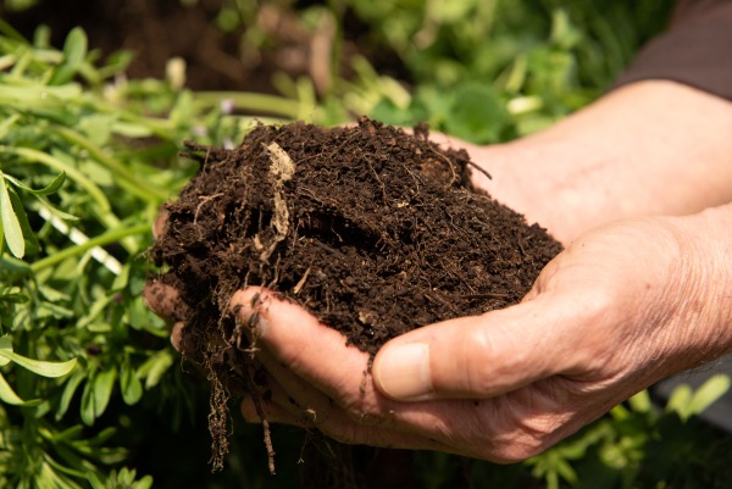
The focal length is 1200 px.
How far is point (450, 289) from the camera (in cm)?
39.8
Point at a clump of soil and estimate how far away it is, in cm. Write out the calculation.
Location: (338, 239)
Opposite edges: (155, 257), (539, 228)
Apparent size = √((539 - 155)² + (257 - 228)²) = 385 px
Physical size ≈ 12.7 cm
Depth = focal length × physical size / apparent size = 1200 × 12.7 / 385 = 39.6 cm
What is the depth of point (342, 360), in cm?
37.8
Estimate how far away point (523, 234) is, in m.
0.42
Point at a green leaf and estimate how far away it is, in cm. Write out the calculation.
Location: (25, 224)
Opposite edges: (11, 189), (34, 254)
Apparent size = √((34 - 11)² + (254 - 189)²) = 69 px
Physical size ≈ 2.4 cm
Depth = focal length × physical size / apparent size = 1200 × 2.4 / 69 = 41.7 cm
